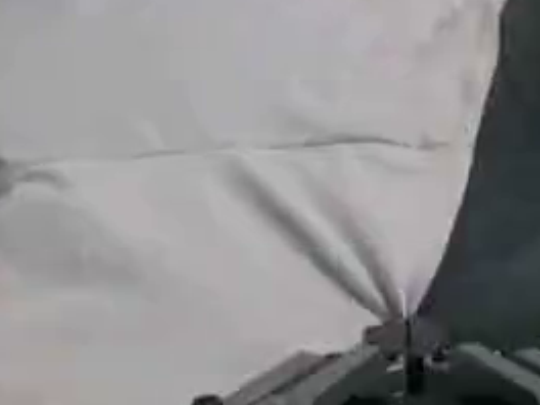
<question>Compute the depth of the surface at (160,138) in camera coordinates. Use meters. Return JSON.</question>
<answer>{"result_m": 0.331}</answer>
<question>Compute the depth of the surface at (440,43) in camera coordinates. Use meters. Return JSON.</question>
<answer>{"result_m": 0.368}</answer>
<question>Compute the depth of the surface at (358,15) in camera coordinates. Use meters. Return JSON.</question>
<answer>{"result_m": 0.402}</answer>
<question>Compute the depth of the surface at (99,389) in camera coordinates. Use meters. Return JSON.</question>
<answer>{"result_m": 0.234}</answer>
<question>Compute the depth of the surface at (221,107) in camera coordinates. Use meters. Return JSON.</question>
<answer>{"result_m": 0.345}</answer>
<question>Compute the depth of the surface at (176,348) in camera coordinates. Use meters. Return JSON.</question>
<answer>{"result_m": 0.242}</answer>
